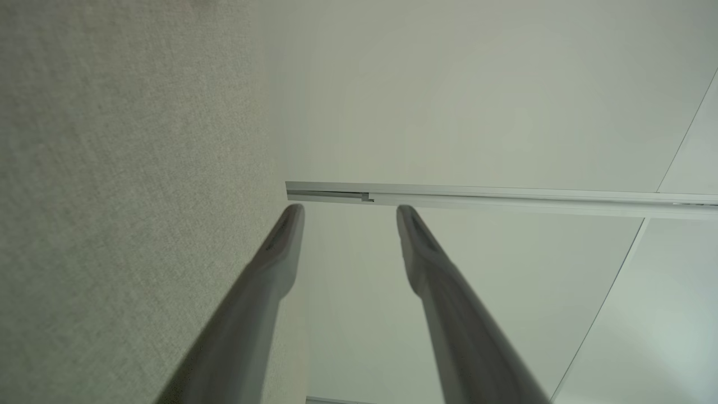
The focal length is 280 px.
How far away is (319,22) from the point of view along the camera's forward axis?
585 mm

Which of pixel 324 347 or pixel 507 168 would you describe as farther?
pixel 324 347

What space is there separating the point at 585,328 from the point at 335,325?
87.3 centimetres

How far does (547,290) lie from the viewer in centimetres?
85.7

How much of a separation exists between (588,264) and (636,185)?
260 millimetres

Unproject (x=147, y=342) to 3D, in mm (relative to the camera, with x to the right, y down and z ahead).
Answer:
(-128, 90, 161)

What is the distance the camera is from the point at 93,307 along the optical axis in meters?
0.129

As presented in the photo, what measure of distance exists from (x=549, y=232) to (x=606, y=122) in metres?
0.318

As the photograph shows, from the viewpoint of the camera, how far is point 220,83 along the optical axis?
0.232m

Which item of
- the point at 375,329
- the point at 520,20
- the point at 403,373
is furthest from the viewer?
the point at 403,373

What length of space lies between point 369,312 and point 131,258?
3.042ft

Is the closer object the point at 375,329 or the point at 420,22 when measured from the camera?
the point at 420,22

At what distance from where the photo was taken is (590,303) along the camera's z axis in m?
0.861

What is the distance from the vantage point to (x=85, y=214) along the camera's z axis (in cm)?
12.4

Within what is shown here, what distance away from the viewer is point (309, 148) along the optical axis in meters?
0.720

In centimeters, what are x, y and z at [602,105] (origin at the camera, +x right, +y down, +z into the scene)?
(57.2, -20.9, 62.1)

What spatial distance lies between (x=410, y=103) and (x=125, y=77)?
0.586 metres

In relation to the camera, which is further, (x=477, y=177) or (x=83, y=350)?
(x=477, y=177)

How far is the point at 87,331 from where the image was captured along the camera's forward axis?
0.415ft

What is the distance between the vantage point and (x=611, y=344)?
0.923 metres

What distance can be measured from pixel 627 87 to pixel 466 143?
37.7 cm

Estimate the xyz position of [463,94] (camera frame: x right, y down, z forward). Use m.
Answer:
(0.243, -0.232, 0.633)

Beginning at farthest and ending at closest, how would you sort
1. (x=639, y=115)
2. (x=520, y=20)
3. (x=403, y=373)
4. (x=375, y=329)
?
(x=403, y=373), (x=375, y=329), (x=639, y=115), (x=520, y=20)
